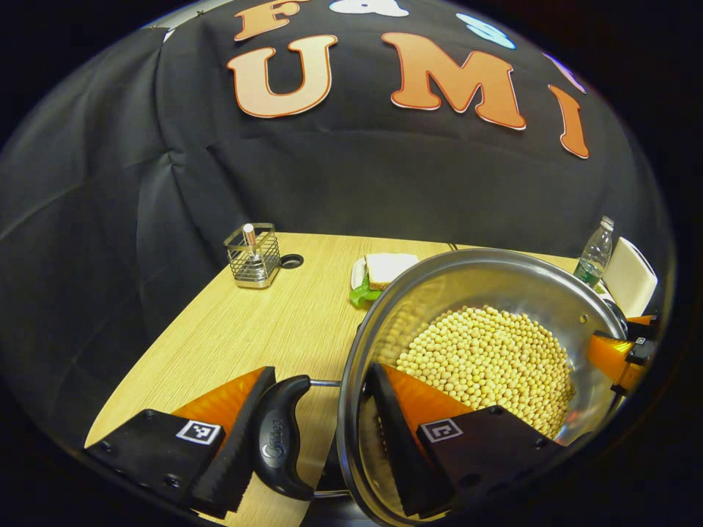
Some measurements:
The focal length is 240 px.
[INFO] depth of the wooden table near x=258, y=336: 11.4 inches
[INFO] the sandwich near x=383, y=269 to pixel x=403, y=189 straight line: 10.8 inches
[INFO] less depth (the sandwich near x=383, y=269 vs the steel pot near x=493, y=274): the steel pot
